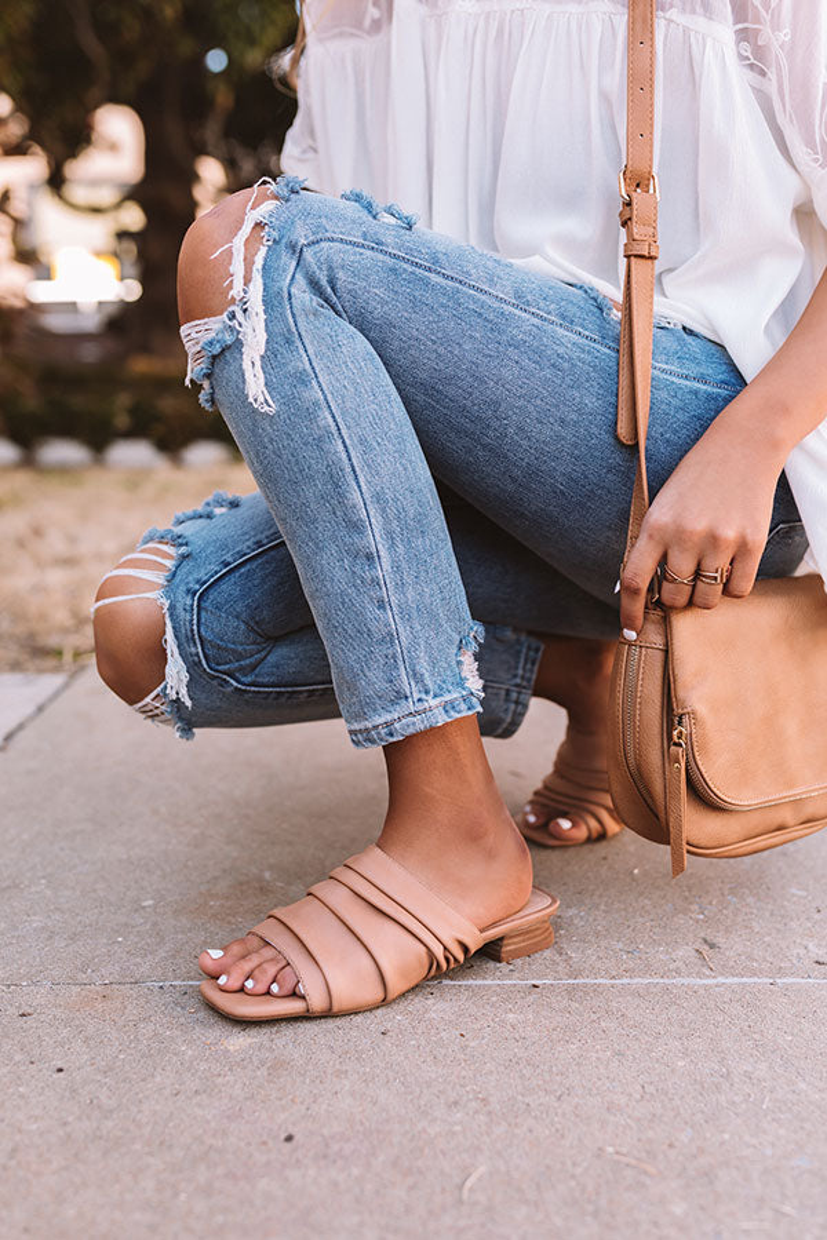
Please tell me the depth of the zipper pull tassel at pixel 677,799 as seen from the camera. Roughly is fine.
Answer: In camera coordinates, the zipper pull tassel at pixel 677,799 has a depth of 116 cm.
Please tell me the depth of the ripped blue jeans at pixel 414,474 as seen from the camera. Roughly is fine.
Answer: In camera coordinates, the ripped blue jeans at pixel 414,474 has a depth of 116 cm.
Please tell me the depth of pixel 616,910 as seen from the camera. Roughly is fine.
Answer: In camera coordinates, pixel 616,910 has a depth of 133 cm.
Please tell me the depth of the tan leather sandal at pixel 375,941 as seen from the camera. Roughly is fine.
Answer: In camera coordinates, the tan leather sandal at pixel 375,941 has a depth of 116 cm.
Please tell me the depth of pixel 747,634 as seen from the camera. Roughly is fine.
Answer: In camera coordinates, pixel 747,634 has a depth of 119 cm.
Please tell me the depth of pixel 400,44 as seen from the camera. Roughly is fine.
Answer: In camera coordinates, pixel 400,44 has a depth of 132 cm.
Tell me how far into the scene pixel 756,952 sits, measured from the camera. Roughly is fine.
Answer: In camera coordinates, pixel 756,952 has a depth of 126 cm.
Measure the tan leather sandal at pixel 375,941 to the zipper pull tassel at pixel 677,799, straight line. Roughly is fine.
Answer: The segment joining the tan leather sandal at pixel 375,941 and the zipper pull tassel at pixel 677,799 has a length of 22 cm.
